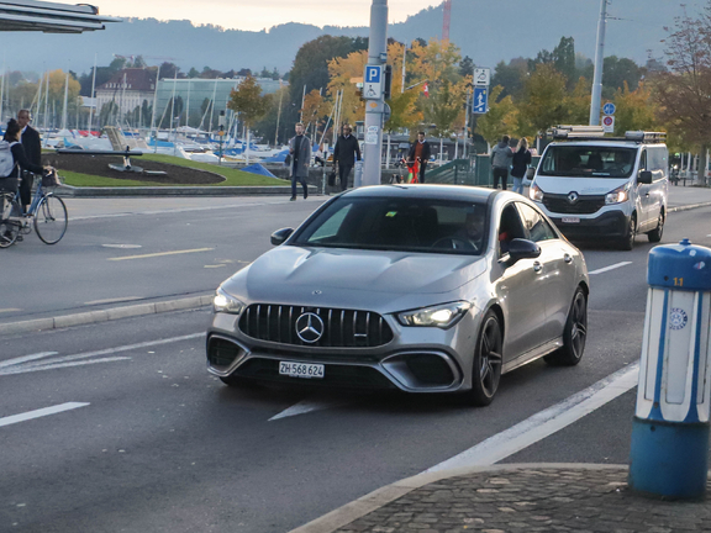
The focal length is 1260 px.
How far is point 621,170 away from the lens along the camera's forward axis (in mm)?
23303

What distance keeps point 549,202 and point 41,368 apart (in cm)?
1499

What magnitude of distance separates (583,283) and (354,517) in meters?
5.61

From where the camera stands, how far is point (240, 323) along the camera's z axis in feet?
26.5

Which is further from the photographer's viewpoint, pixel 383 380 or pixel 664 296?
pixel 383 380

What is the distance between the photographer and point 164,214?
2641 cm

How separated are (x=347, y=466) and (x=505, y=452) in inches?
36.0

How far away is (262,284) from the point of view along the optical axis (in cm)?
812

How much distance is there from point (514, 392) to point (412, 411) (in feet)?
3.46

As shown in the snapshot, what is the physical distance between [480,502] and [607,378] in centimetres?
434

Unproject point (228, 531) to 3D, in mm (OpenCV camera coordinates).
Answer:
(-541, 1133, 5386)

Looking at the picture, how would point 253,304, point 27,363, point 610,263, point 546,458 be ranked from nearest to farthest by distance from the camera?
point 546,458, point 253,304, point 27,363, point 610,263

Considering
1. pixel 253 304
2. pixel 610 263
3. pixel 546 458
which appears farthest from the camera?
pixel 610 263

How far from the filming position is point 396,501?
17.9ft

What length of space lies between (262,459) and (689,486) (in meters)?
2.30

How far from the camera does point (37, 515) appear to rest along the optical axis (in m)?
5.54

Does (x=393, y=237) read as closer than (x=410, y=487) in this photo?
No

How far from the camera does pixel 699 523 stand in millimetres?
5082

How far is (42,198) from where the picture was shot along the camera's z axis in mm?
18932

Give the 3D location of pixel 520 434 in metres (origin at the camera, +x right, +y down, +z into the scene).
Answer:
(0.97, 0.99, 7.39)

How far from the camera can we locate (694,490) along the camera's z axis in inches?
218

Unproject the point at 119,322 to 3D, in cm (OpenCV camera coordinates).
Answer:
(-225, 53, 1198)

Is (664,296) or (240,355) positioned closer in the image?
(664,296)
